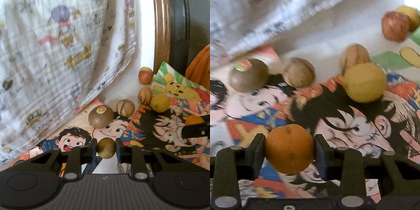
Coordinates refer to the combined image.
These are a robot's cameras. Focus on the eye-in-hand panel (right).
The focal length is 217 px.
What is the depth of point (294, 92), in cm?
33.2
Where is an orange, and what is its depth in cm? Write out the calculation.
Location: (289, 148)
Opposite edges: (285, 125), (294, 174)
Span in the image = √((294 − 285)² + (174 − 125)²) = 50 px
True span ≈ 2.9 cm
Distance from the camera = focal length × true span ÷ span in the image = 217 × 2.9 ÷ 50 = 12.6 cm
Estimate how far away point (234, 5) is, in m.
0.300
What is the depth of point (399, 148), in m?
0.231
